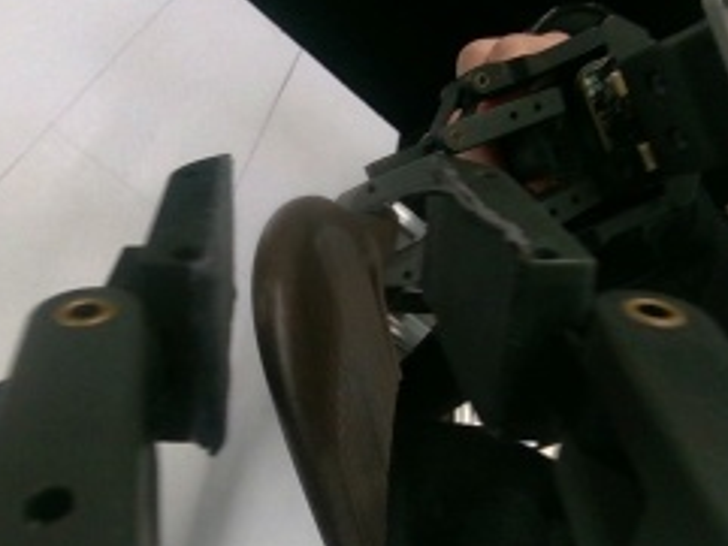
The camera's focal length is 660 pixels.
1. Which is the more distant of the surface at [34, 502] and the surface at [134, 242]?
the surface at [134, 242]
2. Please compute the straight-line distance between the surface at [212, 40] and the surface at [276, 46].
72 millimeters
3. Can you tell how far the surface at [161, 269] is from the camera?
81 millimeters
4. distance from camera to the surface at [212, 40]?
421 millimeters
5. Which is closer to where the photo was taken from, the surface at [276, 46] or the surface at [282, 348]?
the surface at [282, 348]
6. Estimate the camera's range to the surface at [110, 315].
75 millimeters
